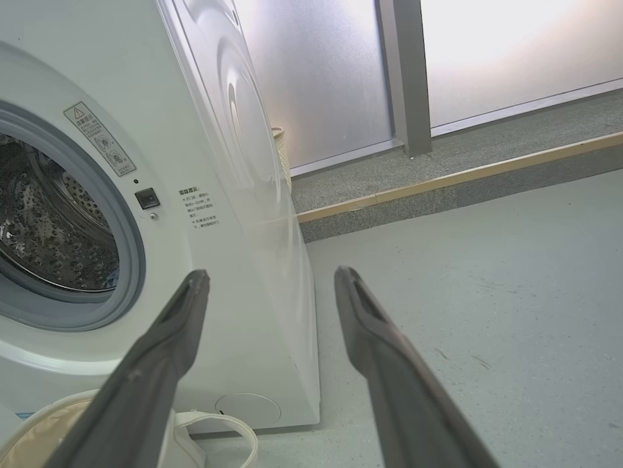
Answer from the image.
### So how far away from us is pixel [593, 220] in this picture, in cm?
Its depth is about 88.4 centimeters.

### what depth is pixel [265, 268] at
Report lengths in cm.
I'd estimate 40.5 centimeters.

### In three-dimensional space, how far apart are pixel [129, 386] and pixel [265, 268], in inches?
They're about 13.5 inches apart.

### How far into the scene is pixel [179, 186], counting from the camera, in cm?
Close to 31.8 centimeters.

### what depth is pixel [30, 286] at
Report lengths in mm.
It's 459 millimeters away.

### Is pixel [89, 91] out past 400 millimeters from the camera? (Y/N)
N

